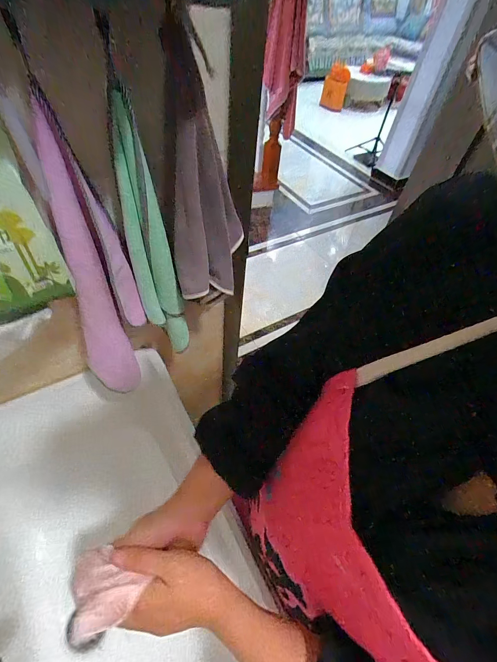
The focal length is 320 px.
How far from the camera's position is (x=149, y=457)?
0.62m

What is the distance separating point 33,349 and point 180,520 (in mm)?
370

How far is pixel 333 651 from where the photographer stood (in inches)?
10.57

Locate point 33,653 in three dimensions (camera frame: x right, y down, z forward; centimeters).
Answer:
(-30.6, 45.8, 45.7)

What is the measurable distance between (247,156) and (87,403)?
0.52m

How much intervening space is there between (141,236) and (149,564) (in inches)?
15.30

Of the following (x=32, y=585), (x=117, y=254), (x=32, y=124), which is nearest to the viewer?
(x=32, y=124)

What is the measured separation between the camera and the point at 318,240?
0.67 meters

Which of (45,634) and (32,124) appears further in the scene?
(45,634)

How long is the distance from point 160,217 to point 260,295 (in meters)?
0.34

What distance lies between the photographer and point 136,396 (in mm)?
609

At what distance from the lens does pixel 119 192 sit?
38.5 centimetres

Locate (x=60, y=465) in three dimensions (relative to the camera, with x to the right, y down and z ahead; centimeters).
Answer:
(-33.4, 23.9, 56.7)

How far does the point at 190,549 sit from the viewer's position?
34.3cm

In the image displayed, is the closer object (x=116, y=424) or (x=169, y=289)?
(x=169, y=289)

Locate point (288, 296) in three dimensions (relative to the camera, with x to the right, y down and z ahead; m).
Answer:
(0.095, -0.085, 0.753)

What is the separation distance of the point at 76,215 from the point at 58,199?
0.98 inches

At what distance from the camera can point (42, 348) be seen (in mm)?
533

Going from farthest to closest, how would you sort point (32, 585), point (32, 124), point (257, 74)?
point (32, 585) → point (257, 74) → point (32, 124)

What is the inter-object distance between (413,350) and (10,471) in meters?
0.64

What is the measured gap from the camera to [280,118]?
0.45 metres

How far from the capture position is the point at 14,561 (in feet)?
1.65
